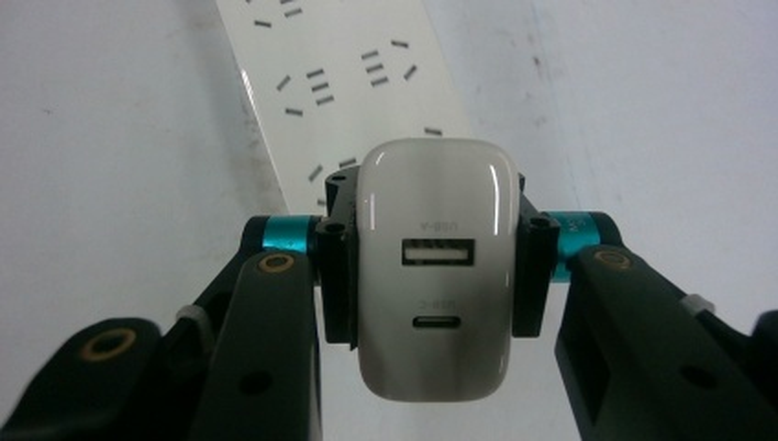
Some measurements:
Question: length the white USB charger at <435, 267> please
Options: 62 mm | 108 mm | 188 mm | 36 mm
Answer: 62 mm

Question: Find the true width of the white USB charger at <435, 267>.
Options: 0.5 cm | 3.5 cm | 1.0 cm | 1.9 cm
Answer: 3.5 cm

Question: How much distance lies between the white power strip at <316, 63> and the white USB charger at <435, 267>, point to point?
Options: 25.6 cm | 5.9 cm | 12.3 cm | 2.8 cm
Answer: 12.3 cm

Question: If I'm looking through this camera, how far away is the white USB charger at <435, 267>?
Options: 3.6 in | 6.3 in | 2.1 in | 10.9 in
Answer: 3.6 in

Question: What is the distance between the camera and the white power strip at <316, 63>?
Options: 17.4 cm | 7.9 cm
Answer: 17.4 cm

